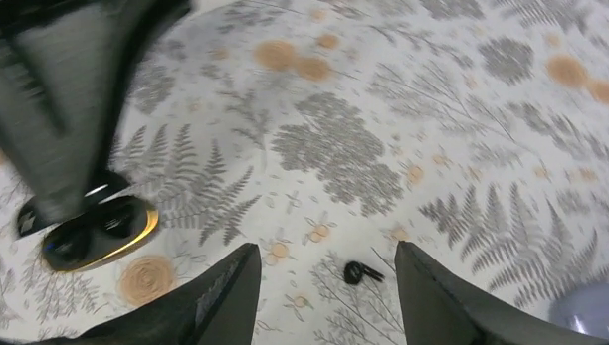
the surface at 132,245 camera distance:
20 cm
the surface at 597,106 depth:
39 cm
measured depth of the surface at 399,314:
30 cm
the surface at 480,246 distance from lens:
33 cm
camera depth of the surface at 389,37:
44 cm
